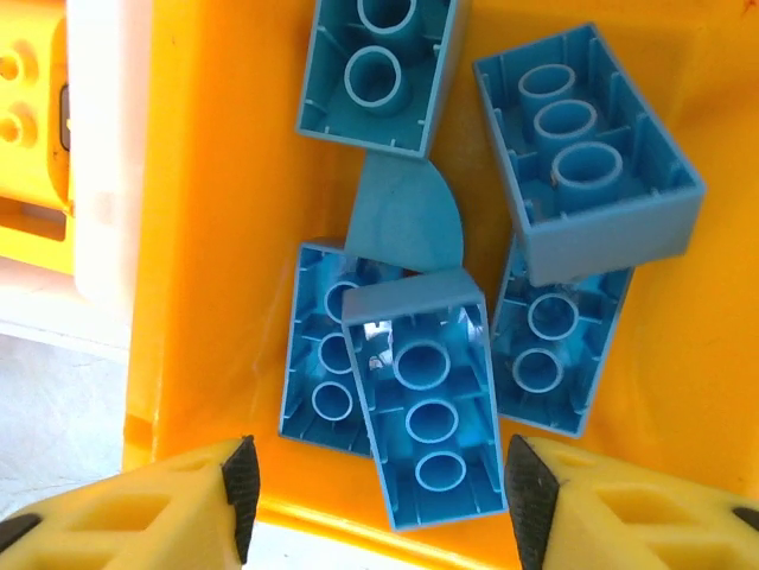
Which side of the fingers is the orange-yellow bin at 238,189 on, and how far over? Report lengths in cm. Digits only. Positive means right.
-3.1
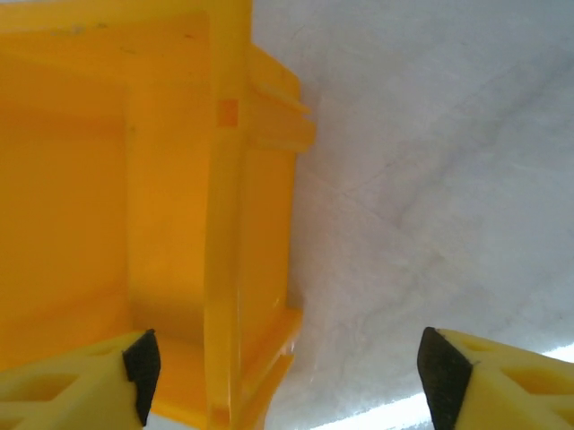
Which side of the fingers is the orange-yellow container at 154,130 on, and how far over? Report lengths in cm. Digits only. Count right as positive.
-7.1
